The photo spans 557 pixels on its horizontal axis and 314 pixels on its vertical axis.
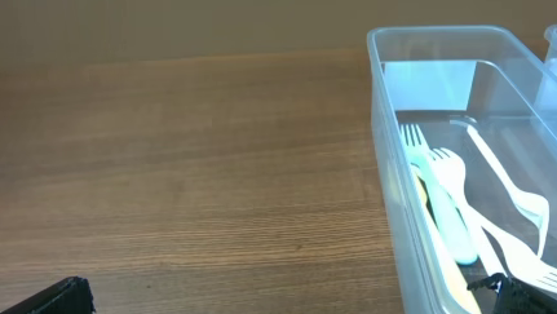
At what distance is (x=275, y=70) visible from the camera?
1.825 feet

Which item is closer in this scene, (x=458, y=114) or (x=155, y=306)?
(x=155, y=306)

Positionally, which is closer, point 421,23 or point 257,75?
point 257,75

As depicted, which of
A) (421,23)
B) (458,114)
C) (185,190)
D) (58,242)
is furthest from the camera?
(421,23)

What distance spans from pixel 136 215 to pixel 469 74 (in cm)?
34.1

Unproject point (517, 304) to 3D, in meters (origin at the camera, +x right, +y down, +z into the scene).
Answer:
(0.049, 0.030, 0.084)

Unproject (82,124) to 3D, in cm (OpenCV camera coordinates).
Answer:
(-22.1, -3.7, 48.1)

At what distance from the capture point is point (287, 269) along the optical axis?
0.992 feet

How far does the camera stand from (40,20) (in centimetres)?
58.5

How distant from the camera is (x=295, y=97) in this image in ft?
1.63

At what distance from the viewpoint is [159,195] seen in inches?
14.81

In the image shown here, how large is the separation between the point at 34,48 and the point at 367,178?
522mm

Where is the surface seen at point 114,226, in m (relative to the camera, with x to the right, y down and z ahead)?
(-0.134, 0.057, 0.350)

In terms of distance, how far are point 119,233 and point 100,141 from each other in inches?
5.80

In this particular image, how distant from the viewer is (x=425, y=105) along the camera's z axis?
1.440 ft

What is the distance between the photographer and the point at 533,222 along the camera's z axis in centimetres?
31.9

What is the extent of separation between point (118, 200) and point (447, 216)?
277 mm

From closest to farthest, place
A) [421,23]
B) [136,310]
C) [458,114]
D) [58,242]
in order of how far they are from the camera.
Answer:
[136,310] → [58,242] → [458,114] → [421,23]

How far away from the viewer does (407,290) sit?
0.27 metres

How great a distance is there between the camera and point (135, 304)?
0.29 meters

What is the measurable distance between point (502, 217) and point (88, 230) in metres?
0.33

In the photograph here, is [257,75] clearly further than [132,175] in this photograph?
Yes

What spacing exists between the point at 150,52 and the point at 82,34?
9.5 cm
